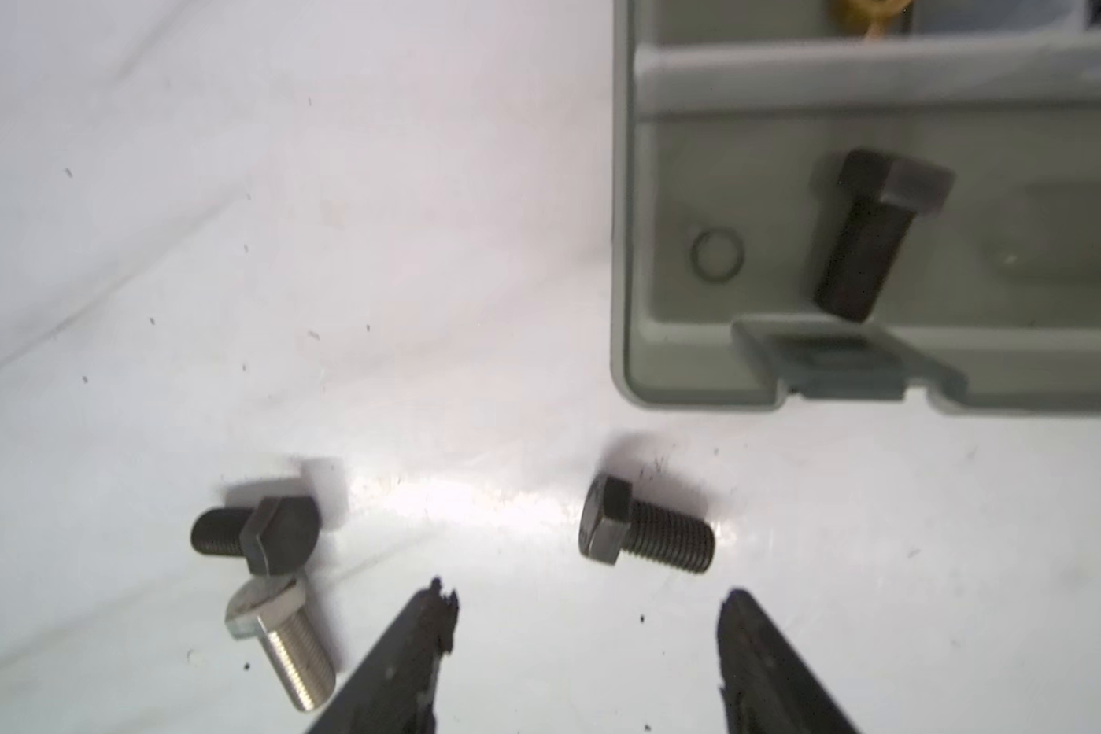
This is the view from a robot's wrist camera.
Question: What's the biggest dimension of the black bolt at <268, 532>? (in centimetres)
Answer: I'd put the black bolt at <268, 532> at 4 cm.

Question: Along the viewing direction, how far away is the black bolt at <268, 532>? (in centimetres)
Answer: Maybe 17 cm.

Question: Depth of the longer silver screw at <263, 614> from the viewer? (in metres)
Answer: About 0.18 m.

